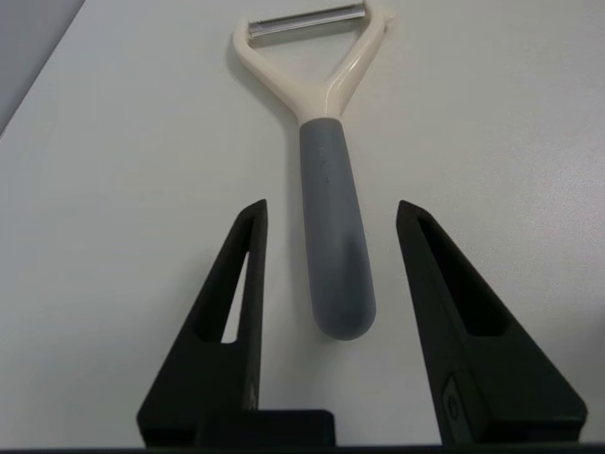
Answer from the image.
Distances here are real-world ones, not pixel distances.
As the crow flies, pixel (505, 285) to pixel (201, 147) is 14.3 centimeters.
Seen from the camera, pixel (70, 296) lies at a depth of 18.5 centimeters.
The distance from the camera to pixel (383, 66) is 18.2 centimeters.
